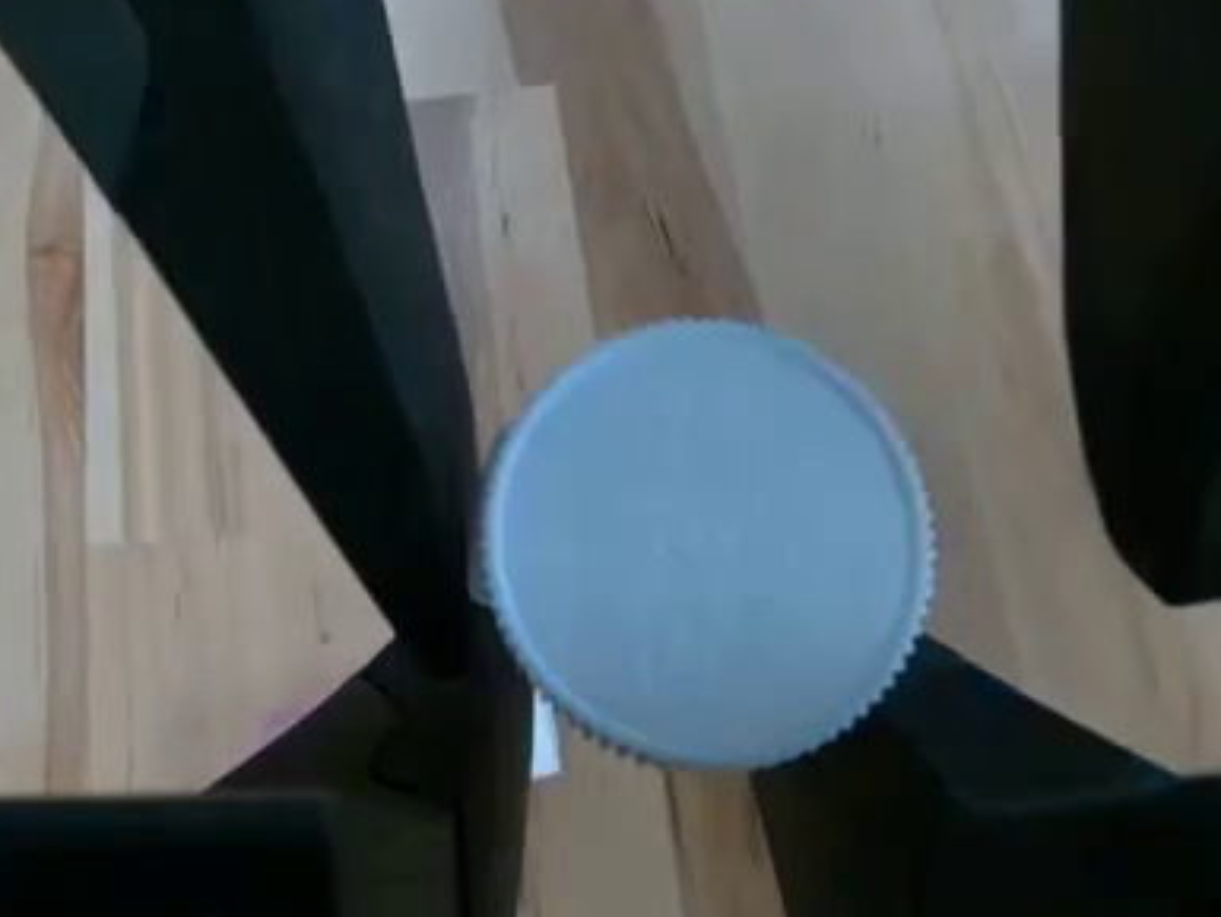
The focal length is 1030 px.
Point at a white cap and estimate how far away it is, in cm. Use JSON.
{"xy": [705, 556], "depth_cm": 5.9}
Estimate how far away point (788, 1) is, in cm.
29.2
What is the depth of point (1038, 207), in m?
0.27
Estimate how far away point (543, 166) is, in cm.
27.9
